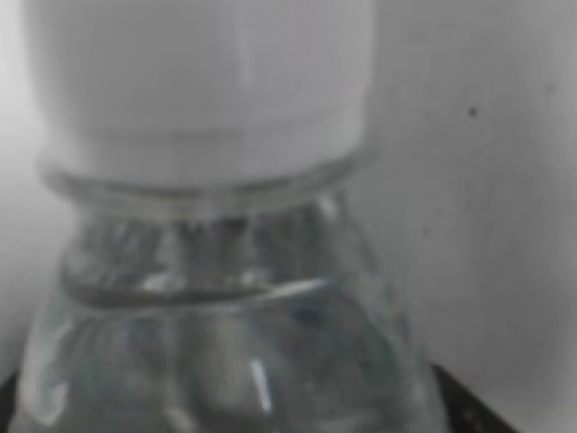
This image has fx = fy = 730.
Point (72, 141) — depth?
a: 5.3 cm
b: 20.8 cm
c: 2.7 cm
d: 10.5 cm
d
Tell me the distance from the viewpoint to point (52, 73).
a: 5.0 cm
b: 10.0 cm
b
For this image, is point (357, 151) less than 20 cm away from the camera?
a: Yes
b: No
a
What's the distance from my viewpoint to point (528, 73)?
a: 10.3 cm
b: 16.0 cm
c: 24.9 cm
a
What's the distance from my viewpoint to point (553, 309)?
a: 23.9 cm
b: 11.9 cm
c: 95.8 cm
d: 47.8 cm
b
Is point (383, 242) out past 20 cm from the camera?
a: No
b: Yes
a
